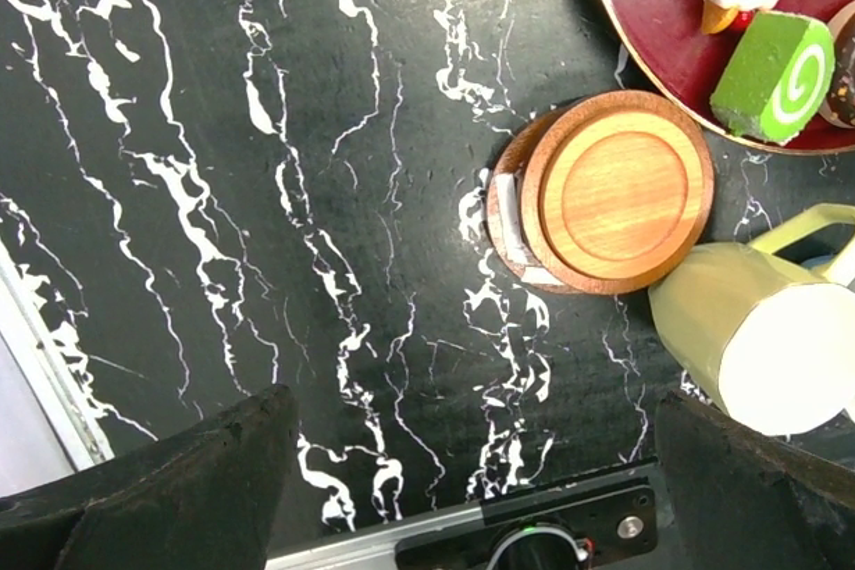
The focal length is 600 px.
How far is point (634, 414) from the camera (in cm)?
42.6
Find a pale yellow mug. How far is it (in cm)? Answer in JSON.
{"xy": [766, 327], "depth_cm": 27.8}
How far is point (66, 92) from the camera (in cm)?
29.2
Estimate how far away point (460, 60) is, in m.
0.316
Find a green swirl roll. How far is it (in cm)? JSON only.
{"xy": [775, 82], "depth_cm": 29.7}
